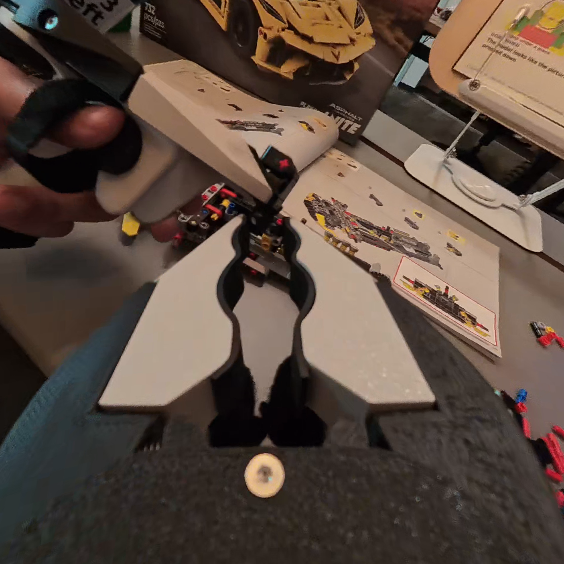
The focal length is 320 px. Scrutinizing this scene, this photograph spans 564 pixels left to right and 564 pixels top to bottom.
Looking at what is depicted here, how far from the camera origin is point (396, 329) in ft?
0.268

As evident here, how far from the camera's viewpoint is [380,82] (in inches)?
16.05

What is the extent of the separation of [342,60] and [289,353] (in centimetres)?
39.0

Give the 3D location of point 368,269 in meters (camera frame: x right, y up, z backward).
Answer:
(0.071, 0.011, -0.270)

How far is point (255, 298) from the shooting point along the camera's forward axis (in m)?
0.250

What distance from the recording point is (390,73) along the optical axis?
39.7 centimetres

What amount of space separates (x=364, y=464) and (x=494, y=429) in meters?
0.028

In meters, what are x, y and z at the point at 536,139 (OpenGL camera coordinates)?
(0.300, 0.169, -0.377)

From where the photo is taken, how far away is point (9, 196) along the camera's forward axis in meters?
0.139

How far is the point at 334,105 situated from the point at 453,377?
1.516ft

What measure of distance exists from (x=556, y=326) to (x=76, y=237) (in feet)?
1.554

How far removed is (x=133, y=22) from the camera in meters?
0.483

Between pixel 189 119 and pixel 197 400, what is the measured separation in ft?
0.322

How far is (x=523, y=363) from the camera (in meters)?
0.312

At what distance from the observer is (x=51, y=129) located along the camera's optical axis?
0.383ft

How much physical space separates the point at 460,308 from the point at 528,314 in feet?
0.331

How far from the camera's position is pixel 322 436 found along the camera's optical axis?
207mm

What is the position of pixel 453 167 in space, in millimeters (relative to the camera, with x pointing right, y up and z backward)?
(291, 197, -543)
